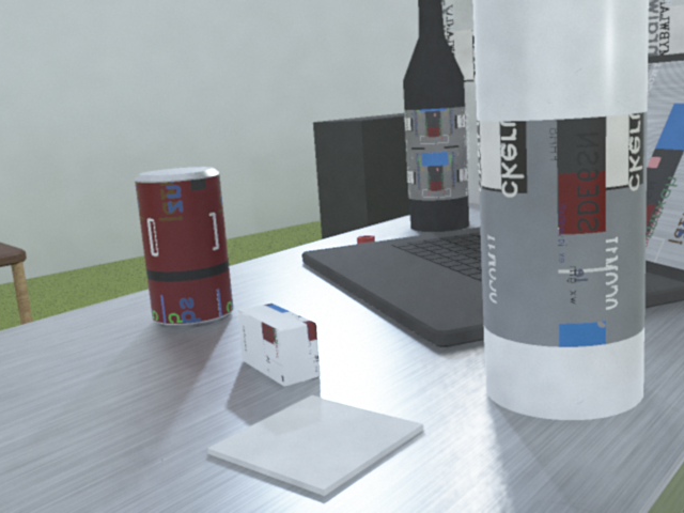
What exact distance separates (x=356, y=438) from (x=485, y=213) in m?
0.14

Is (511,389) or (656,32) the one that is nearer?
(511,389)

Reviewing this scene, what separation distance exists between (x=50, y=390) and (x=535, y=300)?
1.023 feet

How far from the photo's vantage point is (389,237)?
36.46 inches

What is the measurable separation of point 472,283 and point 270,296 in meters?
0.18

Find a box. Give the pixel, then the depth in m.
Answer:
[279,343], 0.464 m

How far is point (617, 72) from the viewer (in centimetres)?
35.8

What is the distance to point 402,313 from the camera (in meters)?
0.57

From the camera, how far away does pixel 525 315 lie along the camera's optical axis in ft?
1.28

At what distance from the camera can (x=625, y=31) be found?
357mm

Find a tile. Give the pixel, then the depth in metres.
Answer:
(316, 442), 0.383 metres

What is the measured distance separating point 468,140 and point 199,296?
0.65m

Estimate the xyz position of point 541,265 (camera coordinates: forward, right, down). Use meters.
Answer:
(0.380, 0.100, 0.005)

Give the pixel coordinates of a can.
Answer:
(185, 246)

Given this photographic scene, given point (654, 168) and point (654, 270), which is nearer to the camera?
point (654, 270)

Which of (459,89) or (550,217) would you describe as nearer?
(550,217)

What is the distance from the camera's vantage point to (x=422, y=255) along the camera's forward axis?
2.463 feet

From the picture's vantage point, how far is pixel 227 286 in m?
0.62

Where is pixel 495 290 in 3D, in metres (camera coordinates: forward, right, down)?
(0.405, 0.082, 0.018)

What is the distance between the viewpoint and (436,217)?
93.8cm
